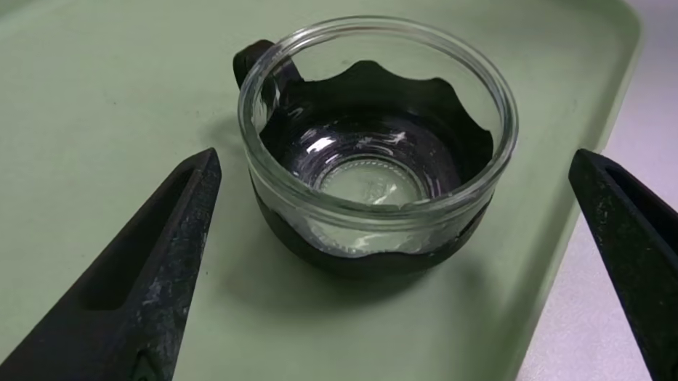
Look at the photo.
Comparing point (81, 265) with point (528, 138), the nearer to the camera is point (81, 265).
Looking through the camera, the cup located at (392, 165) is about 173mm away.
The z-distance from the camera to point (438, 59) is 151mm.
